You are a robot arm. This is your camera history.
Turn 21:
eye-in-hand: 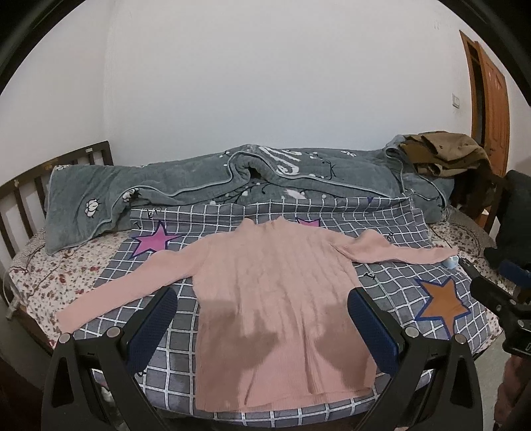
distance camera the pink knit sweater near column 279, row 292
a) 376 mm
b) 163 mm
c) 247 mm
a

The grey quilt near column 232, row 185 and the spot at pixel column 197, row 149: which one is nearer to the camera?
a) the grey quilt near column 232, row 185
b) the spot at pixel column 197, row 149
a

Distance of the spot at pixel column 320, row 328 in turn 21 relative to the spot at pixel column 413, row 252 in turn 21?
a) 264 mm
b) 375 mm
b

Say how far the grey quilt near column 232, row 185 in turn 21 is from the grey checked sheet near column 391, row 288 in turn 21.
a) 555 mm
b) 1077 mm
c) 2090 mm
a

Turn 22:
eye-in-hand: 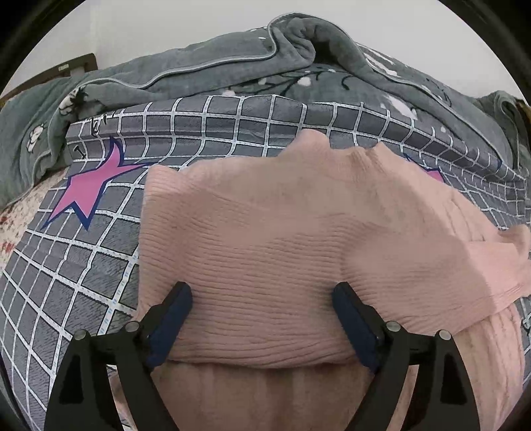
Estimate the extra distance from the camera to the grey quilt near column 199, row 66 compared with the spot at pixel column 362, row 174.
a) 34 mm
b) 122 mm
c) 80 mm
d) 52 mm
a

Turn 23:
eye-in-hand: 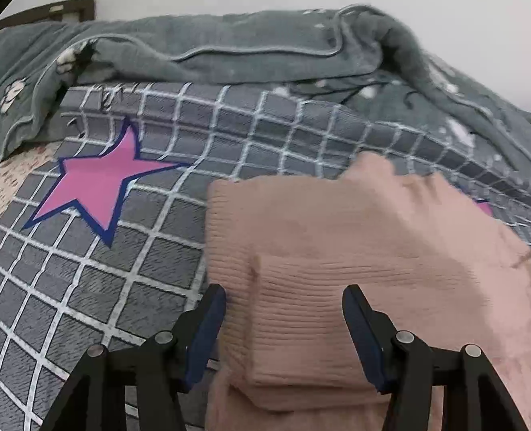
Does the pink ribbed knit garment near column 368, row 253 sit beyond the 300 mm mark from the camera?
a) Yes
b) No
b

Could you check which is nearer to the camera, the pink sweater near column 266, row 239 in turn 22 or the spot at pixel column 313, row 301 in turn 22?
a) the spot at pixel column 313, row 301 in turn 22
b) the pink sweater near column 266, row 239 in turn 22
a

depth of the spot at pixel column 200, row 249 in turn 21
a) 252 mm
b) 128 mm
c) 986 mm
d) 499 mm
d

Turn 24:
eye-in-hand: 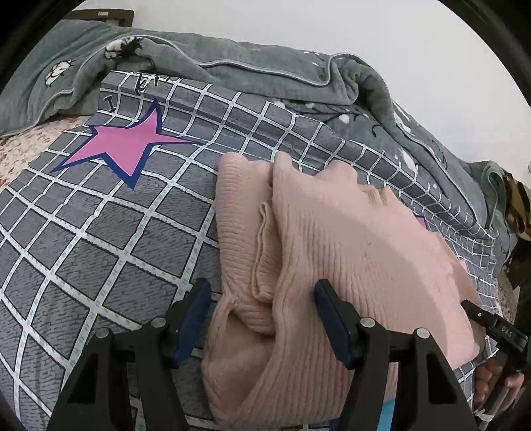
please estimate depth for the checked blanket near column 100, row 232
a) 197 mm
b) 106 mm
b

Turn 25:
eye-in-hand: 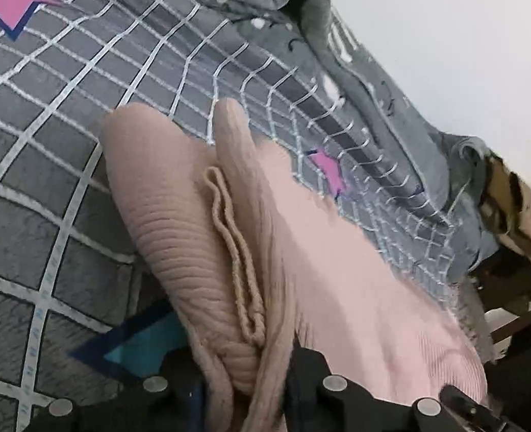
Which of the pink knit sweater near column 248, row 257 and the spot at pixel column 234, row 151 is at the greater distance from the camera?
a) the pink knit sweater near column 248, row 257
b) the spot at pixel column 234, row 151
b

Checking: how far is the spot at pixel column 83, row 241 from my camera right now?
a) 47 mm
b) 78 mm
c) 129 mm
c

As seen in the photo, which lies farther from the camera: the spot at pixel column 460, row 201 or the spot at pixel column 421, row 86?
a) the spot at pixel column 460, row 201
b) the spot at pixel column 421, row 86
b

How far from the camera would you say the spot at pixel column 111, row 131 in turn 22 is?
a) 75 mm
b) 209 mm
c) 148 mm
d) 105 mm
b

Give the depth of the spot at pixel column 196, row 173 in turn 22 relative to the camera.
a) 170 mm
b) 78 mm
a

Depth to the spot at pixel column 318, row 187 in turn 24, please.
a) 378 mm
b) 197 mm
b

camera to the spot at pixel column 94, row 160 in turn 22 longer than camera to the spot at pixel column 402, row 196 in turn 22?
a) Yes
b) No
a

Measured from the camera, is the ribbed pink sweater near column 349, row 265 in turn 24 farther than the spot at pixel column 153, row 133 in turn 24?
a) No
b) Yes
a

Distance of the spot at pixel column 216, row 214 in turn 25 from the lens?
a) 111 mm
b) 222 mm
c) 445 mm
a

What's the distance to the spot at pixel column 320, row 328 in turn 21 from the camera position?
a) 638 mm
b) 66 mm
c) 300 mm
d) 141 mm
c

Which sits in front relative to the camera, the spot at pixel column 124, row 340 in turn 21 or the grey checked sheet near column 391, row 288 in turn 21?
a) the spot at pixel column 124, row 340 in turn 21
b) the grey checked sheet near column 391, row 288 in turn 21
a

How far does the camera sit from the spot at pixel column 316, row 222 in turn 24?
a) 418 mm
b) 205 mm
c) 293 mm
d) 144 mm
d

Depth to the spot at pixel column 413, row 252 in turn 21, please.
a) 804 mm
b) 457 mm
b

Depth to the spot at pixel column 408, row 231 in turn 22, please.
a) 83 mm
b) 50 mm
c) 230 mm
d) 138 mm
d

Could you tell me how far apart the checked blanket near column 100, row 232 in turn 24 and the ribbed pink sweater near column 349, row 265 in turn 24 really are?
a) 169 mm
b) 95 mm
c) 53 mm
a

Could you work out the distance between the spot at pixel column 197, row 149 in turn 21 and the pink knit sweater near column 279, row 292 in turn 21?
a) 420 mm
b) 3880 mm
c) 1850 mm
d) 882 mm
d

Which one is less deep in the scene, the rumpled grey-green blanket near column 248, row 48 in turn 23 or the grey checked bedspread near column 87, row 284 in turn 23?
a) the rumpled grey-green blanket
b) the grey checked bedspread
b

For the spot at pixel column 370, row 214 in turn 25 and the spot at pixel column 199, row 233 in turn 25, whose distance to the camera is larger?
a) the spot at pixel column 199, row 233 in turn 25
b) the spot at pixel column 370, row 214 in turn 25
b

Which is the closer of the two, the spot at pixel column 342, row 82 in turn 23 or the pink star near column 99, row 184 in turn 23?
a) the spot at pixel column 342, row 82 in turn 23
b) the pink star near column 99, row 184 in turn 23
b

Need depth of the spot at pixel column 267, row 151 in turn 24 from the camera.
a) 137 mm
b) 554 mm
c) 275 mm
c

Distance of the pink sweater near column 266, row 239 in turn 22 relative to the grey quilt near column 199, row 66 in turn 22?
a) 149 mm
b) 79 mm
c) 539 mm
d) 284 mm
d

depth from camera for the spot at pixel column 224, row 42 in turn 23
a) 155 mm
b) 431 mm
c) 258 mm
c

